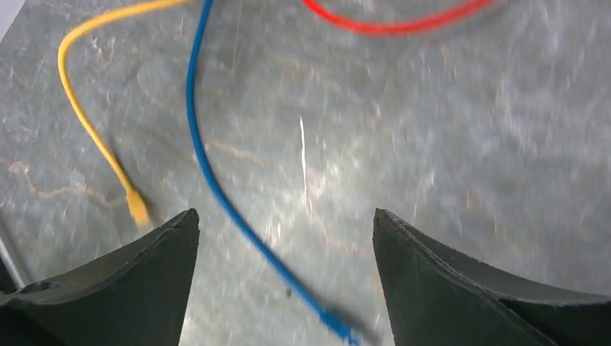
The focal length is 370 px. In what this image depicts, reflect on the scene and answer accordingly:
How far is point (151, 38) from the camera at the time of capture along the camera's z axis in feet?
1.098

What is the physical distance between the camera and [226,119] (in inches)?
11.94

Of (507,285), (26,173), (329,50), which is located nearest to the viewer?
(507,285)

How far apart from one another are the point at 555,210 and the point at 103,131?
0.374 meters

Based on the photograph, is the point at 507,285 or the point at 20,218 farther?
the point at 20,218

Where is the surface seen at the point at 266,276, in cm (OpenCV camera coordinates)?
(-3.0, 8.0, 28.6)

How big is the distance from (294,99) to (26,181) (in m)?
0.328

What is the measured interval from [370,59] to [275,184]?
0.115 meters

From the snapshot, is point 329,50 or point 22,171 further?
point 22,171

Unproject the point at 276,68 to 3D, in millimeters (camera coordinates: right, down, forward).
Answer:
(-23, -81, 288)

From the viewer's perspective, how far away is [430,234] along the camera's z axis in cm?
24.5

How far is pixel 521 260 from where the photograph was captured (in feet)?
0.744

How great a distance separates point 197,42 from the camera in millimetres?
308

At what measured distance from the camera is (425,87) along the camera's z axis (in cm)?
24.9

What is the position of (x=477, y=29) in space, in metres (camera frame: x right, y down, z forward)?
(0.109, -0.091, 0.239)

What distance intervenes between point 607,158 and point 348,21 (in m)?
0.180

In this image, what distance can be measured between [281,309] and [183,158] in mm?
151

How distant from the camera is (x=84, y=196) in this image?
36.0 cm

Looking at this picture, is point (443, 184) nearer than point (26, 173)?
Yes

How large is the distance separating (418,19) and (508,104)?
0.081 m

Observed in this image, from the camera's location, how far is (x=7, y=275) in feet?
1.293

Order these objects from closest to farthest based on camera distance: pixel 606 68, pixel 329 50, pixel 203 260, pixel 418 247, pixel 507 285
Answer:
pixel 507 285 → pixel 418 247 → pixel 606 68 → pixel 329 50 → pixel 203 260

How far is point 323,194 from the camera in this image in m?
0.272
